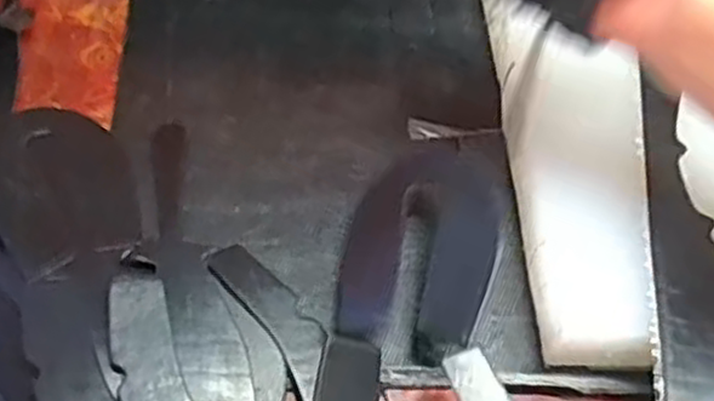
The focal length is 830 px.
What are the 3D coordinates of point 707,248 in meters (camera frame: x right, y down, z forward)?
(0.176, 0.024, 0.421)

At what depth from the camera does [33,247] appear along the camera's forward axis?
0.425m

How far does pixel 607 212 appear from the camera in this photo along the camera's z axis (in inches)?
16.97

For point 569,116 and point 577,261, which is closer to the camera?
point 577,261

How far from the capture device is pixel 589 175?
443 millimetres

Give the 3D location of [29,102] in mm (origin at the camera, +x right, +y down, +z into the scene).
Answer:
(-196, -59, 488)

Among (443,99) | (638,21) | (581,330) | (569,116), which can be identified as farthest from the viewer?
(443,99)

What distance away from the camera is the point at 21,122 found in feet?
1.547

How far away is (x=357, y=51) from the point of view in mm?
528

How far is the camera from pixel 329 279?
44.2 cm

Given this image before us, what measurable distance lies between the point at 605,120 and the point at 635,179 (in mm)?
39

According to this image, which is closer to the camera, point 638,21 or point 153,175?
point 638,21

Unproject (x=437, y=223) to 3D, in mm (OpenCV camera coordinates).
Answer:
(45, 13, 464)

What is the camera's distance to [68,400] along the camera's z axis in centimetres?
39.1

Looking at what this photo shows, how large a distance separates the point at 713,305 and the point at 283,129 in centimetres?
25.2

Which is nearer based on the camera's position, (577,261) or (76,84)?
(577,261)

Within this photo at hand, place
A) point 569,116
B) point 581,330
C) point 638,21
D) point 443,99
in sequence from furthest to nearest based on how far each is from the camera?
point 443,99 > point 569,116 > point 581,330 > point 638,21

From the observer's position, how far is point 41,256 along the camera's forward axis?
423 mm

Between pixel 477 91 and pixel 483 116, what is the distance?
2.1 centimetres

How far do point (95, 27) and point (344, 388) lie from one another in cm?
31.5

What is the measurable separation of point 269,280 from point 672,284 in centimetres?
20.1

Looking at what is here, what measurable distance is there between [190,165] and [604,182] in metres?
0.229

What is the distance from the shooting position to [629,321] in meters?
0.400
